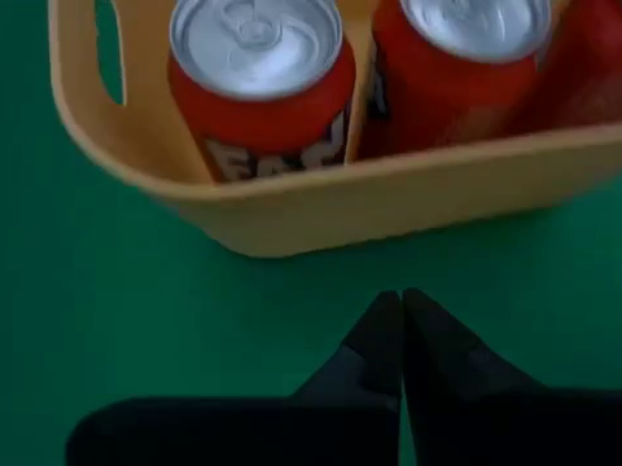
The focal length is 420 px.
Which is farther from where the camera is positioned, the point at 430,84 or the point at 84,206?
the point at 84,206

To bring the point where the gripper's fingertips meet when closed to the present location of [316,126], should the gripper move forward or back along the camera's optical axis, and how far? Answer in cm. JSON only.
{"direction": "forward", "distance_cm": 2.9}

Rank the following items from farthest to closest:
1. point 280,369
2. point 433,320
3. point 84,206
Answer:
point 84,206 > point 280,369 > point 433,320

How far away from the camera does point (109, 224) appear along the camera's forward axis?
0.248m

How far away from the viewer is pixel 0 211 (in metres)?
0.252

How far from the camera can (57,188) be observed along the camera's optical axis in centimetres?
25.8

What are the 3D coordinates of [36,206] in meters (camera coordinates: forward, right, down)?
(0.254, -0.156, -0.015)

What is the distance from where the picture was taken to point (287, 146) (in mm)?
139

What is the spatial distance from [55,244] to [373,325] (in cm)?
22.3

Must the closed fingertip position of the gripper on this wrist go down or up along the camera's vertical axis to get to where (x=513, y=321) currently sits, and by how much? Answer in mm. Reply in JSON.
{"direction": "down", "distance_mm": 30}

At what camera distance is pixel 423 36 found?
0.140m

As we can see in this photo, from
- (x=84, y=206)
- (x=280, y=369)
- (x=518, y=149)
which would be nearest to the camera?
(x=518, y=149)

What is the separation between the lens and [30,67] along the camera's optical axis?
0.977 feet

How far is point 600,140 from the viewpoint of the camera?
130 millimetres

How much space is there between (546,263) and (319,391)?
22.3cm

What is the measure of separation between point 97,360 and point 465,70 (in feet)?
0.695

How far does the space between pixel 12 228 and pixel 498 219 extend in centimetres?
27.9

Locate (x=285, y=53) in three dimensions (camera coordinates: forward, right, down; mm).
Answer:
(131, -7, -55)

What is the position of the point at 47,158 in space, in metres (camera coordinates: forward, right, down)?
(0.267, -0.158, -0.045)

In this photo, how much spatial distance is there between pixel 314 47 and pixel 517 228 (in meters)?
0.176

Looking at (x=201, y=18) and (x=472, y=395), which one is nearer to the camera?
(x=472, y=395)

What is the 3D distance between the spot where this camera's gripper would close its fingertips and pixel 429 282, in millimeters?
131

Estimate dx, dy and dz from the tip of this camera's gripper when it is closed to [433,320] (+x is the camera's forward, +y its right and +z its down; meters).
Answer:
(-0.024, 0.005, -0.001)

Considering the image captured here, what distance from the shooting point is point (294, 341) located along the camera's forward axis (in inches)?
8.60

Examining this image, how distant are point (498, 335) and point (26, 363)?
0.239m

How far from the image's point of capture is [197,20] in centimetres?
13.5

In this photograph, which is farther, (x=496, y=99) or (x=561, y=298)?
(x=561, y=298)
